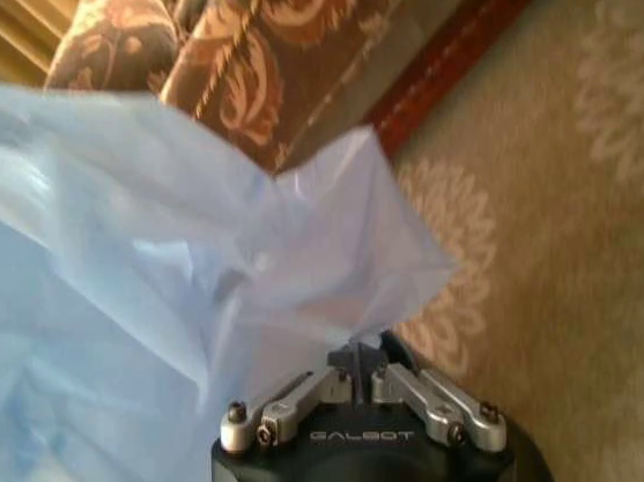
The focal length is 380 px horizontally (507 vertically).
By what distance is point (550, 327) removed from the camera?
0.514 meters

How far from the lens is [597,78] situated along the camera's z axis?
58.4cm

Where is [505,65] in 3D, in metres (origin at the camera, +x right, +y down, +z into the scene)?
(0.368, -0.264, 0.737)

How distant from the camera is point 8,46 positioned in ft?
6.706

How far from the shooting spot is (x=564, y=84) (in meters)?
0.623

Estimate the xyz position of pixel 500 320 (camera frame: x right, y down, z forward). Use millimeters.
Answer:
(276, 93, 575)

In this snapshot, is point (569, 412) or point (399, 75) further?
point (399, 75)

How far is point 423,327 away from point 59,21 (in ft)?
7.593

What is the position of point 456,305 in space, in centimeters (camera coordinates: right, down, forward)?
(23.2, 8.4, 64.5)

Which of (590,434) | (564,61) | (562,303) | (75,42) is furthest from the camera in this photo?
(75,42)

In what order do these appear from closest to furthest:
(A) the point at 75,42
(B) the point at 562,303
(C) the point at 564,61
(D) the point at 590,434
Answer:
(D) the point at 590,434
(B) the point at 562,303
(C) the point at 564,61
(A) the point at 75,42

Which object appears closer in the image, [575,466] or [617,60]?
[575,466]

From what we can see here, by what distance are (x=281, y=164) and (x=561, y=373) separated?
1.671ft

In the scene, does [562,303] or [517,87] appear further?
[517,87]

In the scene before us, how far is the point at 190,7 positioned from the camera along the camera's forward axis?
1055 mm

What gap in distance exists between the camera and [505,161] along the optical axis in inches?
26.19

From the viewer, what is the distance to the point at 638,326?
1.439ft

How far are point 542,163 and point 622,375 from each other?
0.277m

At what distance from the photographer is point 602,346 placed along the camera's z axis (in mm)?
459

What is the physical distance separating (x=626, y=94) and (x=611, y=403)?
0.344 meters

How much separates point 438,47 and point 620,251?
1.272 ft

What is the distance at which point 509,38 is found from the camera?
2.439 feet

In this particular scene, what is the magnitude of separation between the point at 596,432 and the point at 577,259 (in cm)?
17.6
